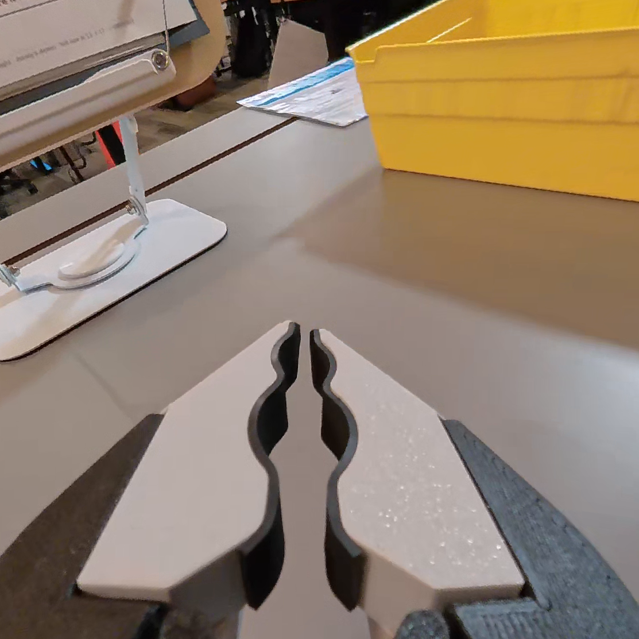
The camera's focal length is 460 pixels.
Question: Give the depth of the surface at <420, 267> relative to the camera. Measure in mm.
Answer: 328

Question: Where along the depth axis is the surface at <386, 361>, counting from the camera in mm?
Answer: 262

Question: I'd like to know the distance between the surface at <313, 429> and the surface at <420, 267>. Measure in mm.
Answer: 149

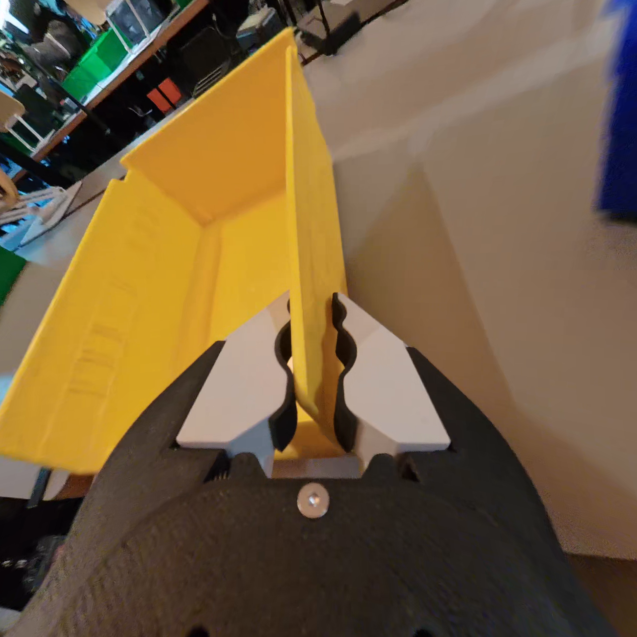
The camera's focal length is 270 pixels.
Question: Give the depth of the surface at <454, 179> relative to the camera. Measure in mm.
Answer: 211

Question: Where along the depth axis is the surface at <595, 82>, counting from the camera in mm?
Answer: 191

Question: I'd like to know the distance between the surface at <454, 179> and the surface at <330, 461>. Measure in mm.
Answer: 227

